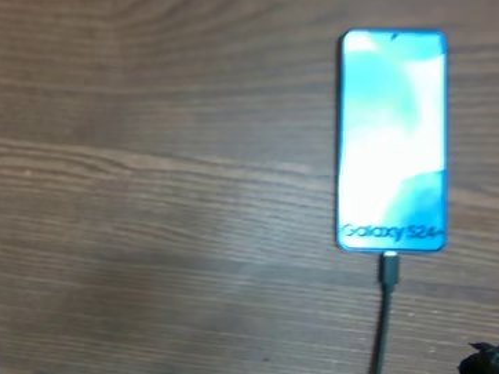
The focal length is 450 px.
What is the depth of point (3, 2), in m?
0.33
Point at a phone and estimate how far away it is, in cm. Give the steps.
Position in the image: (392, 210)
Edge pixels: (392, 31), (392, 250)
Span in the image = 250 - 31 = 219 px
Actual span: about 15.6 cm
Depth = focal length * actual span / span in the image = 450 * 15.6 / 219 = 32.1 cm
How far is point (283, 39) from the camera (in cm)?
32.6
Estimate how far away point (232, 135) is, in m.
0.32
